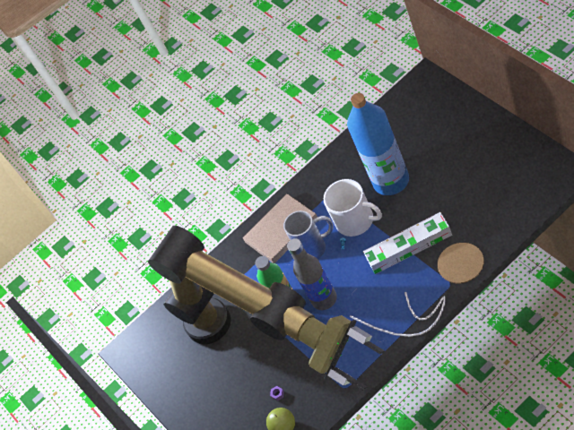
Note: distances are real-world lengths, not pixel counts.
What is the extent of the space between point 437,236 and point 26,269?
5.482 feet

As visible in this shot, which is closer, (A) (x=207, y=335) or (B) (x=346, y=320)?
(B) (x=346, y=320)

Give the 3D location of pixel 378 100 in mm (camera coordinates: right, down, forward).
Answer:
(227, -282, 3036)

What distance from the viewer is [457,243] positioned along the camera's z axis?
273.4 cm

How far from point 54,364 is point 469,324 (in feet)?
4.104

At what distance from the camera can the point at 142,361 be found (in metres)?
2.821

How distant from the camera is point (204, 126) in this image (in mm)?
4036

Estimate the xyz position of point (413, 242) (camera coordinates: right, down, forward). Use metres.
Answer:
(0.279, 0.061, 2.731)

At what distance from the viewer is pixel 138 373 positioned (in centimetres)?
280.6

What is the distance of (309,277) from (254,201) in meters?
1.189

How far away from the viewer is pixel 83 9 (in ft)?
14.896

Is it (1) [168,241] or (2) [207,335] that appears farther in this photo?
(2) [207,335]

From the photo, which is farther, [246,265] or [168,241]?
[246,265]

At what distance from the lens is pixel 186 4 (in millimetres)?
4385

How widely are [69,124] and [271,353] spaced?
1.776 meters

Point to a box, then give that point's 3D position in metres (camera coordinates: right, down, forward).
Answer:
[273,229], at (-0.033, 0.035, 2.886)

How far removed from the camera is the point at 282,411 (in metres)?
2.580

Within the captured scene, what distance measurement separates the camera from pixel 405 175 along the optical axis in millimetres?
2852
